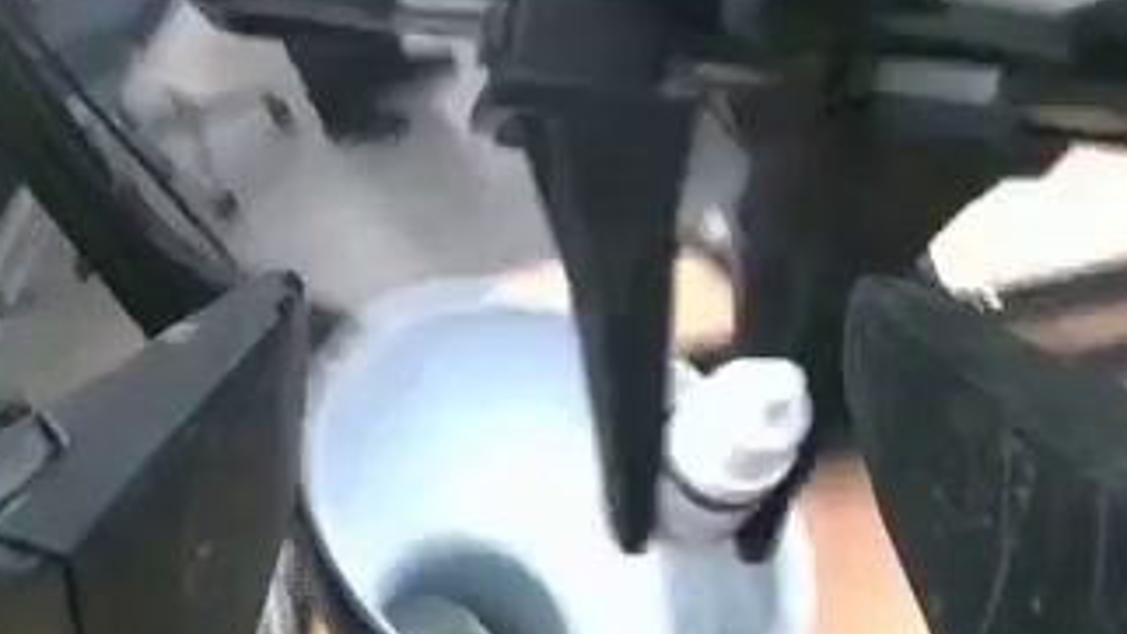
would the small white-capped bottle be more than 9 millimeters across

yep

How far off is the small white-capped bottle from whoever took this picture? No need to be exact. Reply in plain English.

Somewhere near 167 millimeters.

